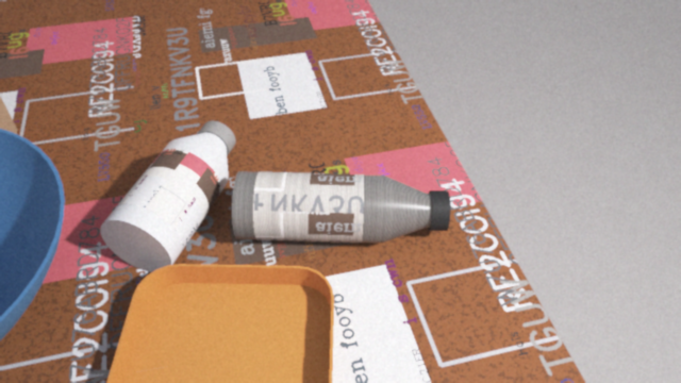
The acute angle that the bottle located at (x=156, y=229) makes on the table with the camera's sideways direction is 71°.
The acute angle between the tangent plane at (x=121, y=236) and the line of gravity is 0°.
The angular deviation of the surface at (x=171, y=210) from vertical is 47°.
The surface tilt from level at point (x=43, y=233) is 53°.
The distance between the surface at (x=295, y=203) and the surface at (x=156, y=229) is 0.09 m.
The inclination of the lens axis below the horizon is 46°.
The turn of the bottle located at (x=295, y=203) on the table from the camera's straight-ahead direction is 89°.
